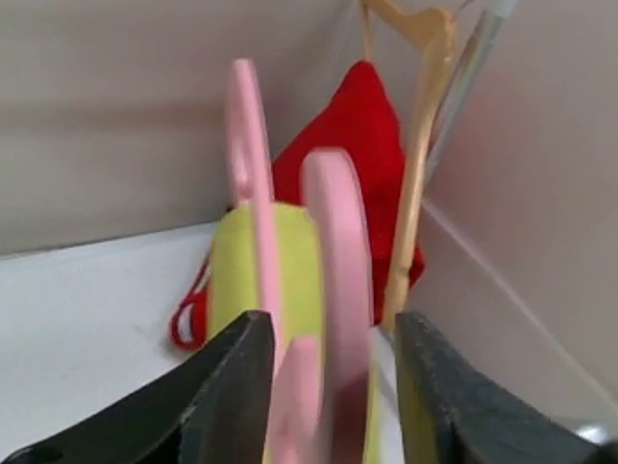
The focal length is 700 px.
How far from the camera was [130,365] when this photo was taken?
2.343 ft

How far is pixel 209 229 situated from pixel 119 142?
182mm

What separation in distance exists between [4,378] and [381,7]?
530 millimetres

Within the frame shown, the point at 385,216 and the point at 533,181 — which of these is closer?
the point at 385,216

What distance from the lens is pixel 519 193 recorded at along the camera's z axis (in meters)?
0.744

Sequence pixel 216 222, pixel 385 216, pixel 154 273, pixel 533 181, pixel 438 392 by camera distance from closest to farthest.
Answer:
pixel 438 392 < pixel 385 216 < pixel 533 181 < pixel 154 273 < pixel 216 222

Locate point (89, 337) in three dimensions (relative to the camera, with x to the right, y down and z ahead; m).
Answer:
(-0.225, 0.109, 0.725)

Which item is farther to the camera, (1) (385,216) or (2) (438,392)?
(1) (385,216)

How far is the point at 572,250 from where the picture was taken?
0.701 m

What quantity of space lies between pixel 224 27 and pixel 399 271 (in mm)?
353

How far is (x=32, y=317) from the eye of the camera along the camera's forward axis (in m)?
0.721

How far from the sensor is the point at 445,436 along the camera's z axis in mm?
81

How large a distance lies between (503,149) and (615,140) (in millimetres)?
131

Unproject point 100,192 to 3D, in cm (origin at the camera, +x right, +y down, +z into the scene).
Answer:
(-24.1, -4.6, 82.3)

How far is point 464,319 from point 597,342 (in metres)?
0.173

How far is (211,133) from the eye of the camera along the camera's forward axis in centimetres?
85.7

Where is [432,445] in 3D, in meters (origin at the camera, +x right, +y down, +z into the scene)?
(0.016, 0.028, 0.089)

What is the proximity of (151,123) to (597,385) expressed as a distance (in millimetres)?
562

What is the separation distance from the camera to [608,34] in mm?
637

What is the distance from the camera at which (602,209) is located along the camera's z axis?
2.194 feet

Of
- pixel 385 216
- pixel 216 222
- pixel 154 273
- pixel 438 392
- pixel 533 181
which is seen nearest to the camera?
pixel 438 392

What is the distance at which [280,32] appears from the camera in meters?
0.808
